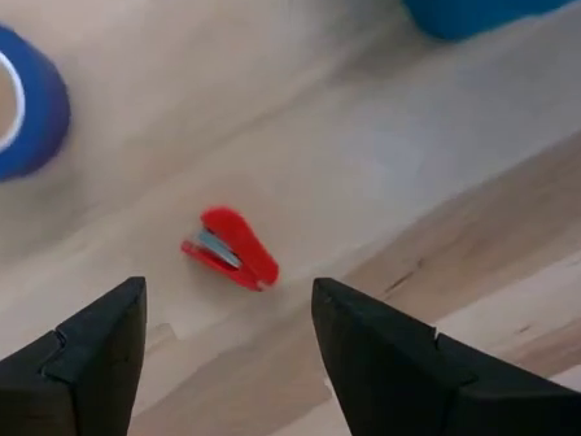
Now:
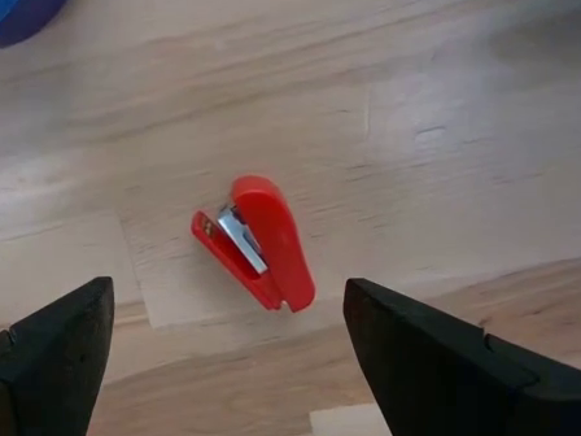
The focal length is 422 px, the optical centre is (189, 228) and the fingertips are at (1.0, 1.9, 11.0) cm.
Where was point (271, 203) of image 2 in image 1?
[227, 214]
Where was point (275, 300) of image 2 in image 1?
[253, 282]
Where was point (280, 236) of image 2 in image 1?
[240, 234]
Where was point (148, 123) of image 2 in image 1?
[136, 192]
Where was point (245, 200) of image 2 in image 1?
[210, 217]
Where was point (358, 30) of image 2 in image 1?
[250, 96]
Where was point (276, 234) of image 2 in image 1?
[237, 233]
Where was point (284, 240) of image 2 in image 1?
[244, 236]
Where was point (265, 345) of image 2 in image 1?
[266, 329]
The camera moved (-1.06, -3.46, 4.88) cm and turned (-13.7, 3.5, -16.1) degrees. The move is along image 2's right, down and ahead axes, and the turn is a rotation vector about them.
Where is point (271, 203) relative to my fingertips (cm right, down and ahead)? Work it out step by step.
Match in image 1: (227, 214)
Lens distortion: small
Without the rotation = (227, 214) rotated by (13.7, -3.5, 16.1) degrees = (219, 120)
Disparity in y = 120 - 203 = -83 px
Pixels from centre = 120 - 228 = -108 px
Depth = (focal length * move down - pixels from centre * move ahead) / disparity = (422 * (-3.46) - (-108) * 4.88) / (-83) = (-1460.12 - (-527.04)) / (-83) = -933.08 / (-83) = 11.2 cm
Right of the camera = (x - centre x) * depth / focal length = (271 - 189) * 11.2 / 422 = 2.2 cm
Down from the camera = (y - centre y) * depth / focal length = (203 - 228) * 11.2 / 422 = -0.7 cm
From the fingertips = (right, down, depth) - fingertips = (2.2, -0.7, 11.2) - (1.0, 1.9, 11.0) = (1.2, -2.6, 0.2) cm
Would closing now pinch that exact spot? no
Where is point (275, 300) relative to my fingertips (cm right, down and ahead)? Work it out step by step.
Match in image 1: (253, 282)
Lens distortion: small
Without the rotation = (253, 282) rotated by (13.7, -3.5, 16.1) degrees = (224, 194)
Disparity in y = 194 - 300 = -106 px
Pixels from centre = 194 - 228 = -34 px
Depth = (focal length * move down - pixels from centre * move ahead) / disparity = (422 * (-3.46) - (-34) * 4.88) / (-106) = (-1460.12 - (-165.92)) / (-106) = -1294.2 / (-106) = 12.2 cm
Right of the camera = (x - centre x) * depth / focal length = (275 - 189) * 12.2 / 422 = 2.5 cm
Down from the camera = (y - centre y) * depth / focal length = (300 - 228) * 12.2 / 422 = 2.1 cm
From the fingertips = (right, down, depth) - fingertips = (2.5, 2.1, 12.2) - (1.0, 1.9, 11.0) = (1.5, 0.2, 1.2) cm
Would closing now pinch that exact spot? maybe
